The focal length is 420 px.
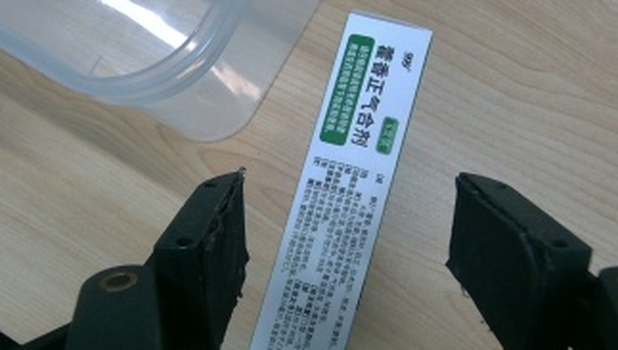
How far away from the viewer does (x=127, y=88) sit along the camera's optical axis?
0.405 feet

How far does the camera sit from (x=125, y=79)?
12.2cm

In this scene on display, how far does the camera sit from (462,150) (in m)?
0.218

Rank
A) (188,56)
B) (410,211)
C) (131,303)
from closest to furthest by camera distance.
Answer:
(131,303), (188,56), (410,211)

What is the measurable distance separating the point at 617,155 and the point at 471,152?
75 mm

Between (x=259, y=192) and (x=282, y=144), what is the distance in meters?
0.028

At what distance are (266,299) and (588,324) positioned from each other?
0.082m

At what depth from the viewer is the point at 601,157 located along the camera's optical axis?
21.4 cm

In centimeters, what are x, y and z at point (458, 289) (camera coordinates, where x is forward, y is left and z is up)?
(21.0, -7.6, -5.8)

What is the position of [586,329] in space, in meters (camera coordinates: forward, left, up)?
(0.068, -0.046, -0.026)

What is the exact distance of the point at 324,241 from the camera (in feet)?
0.407

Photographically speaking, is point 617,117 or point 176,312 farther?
point 617,117

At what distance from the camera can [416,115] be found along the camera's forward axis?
0.222 m

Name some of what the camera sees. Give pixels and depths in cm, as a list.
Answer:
- tabletop [576, 62]: 22.1 cm
- box [339, 213]: 12.5 cm

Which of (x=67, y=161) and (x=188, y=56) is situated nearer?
(x=188, y=56)

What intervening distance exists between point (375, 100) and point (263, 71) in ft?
0.371

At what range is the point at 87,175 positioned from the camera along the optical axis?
0.225m

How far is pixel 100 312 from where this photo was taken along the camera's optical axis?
0.060 meters
